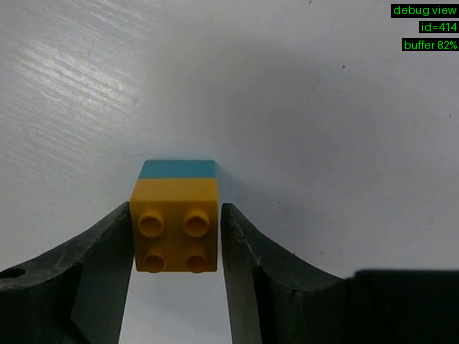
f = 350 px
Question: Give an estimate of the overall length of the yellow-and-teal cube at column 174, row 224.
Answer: 4.7cm

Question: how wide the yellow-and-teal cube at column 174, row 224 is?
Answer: 3.2cm

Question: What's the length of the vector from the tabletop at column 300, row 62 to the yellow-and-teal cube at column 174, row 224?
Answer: 8.1cm

